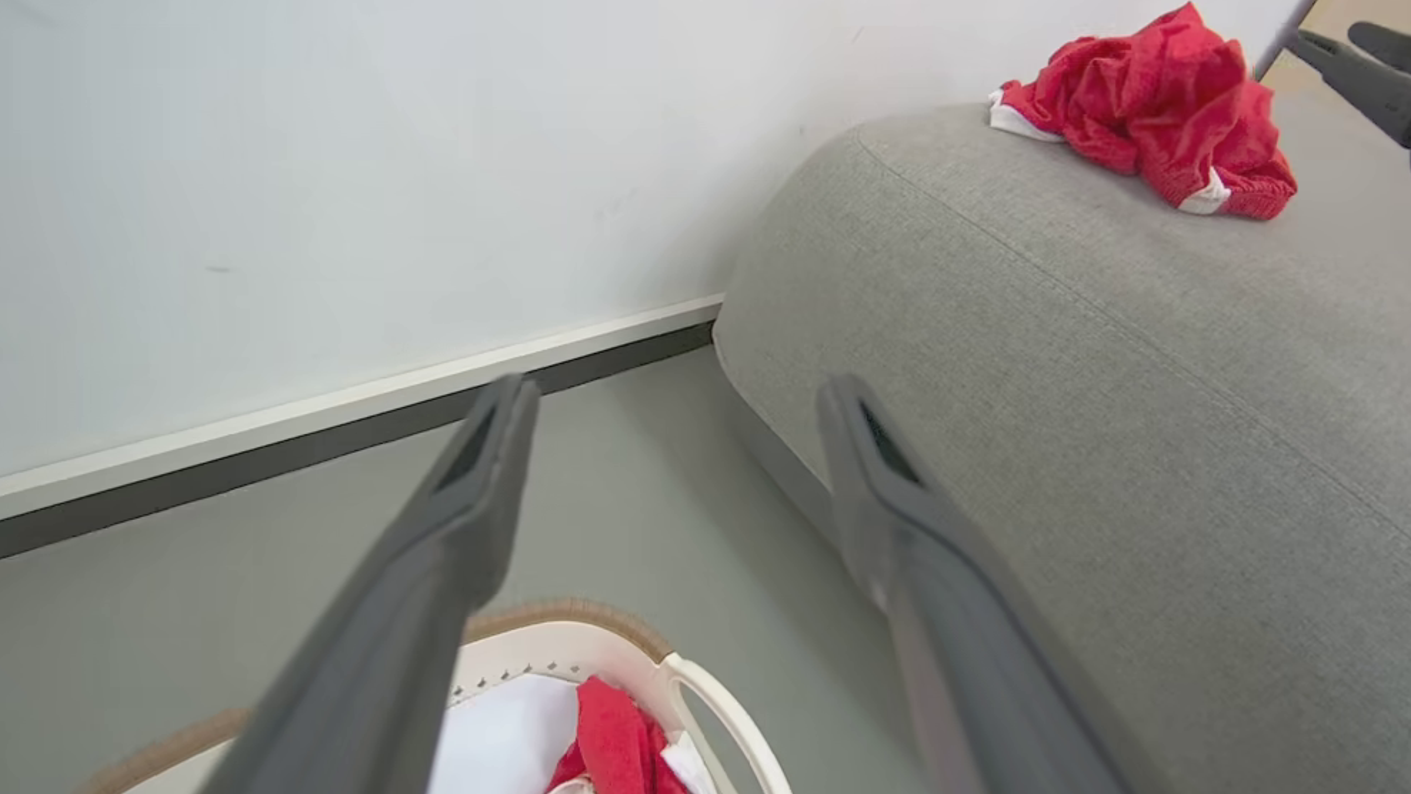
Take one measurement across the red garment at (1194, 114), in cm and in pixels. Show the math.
Real span: about 15.7 cm
Edge pixels: (1073, 42), (1291, 172)
Span in pixels = sqrt((1291 - 1073)^2 + (172 - 42)^2) = 254 px
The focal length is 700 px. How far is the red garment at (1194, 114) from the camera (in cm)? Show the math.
Depth = focal length * real span / span in pixels = 700 * 15.7 / 254 = 43.3 cm
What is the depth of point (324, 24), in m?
0.381
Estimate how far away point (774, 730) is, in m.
0.496
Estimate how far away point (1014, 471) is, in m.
0.407
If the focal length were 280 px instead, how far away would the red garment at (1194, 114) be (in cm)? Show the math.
Depth = focal length * real span / span in pixels = 280 * 15.7 / 254 = 17.3 cm
